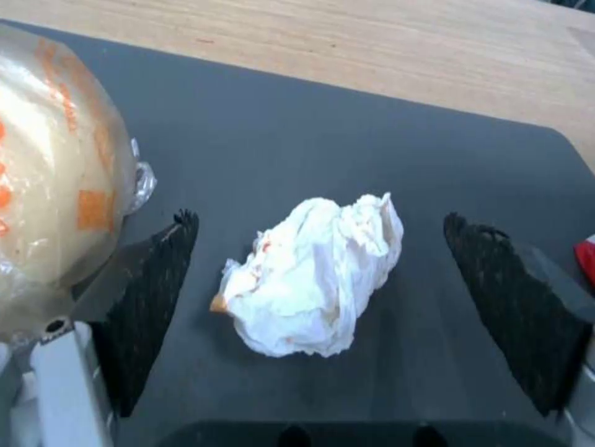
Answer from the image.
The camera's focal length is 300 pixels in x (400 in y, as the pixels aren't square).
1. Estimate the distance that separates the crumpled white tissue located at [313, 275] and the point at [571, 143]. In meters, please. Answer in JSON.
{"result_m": 0.271}
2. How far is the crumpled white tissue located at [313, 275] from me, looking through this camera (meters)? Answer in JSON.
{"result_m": 0.101}
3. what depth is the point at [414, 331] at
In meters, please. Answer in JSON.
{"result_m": 0.131}
